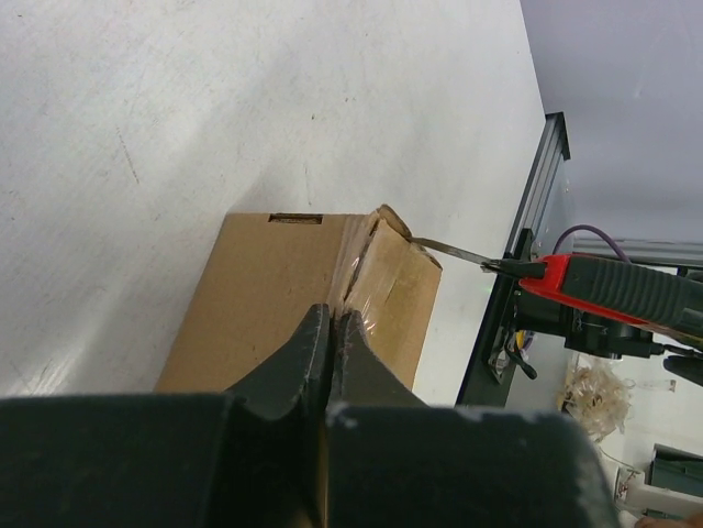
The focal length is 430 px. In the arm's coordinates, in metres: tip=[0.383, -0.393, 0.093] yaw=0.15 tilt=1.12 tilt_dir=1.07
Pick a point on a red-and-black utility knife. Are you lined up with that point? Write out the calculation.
Red-and-black utility knife: pixel (610, 284)
Where the gripper would land if it went straight down: (295, 311)
Gap right in the image ≈ 0.056 m
Gap up in the image ≈ 0.013 m
Image right, in the arm's axes = (cos(yaw), sin(yaw)) = (cos(0.15), sin(0.15)) = (0.989, 0.149)
Image up, in the arm's axes = (-sin(yaw), cos(yaw)) = (-0.149, 0.989)
Move = gap right * image right + gap up * image up = 0.056 * (0.989, 0.149) + 0.013 * (-0.149, 0.989) = (0.053, 0.021) m
Target = tip + move = (0.383, -0.393) + (0.053, 0.021) = (0.436, -0.372) m
Distance to move = sqrt(0.053^2 + 0.021^2) = 0.057 m
Lined up (within 0.02 m)? 0.057 >= 0.02, so no
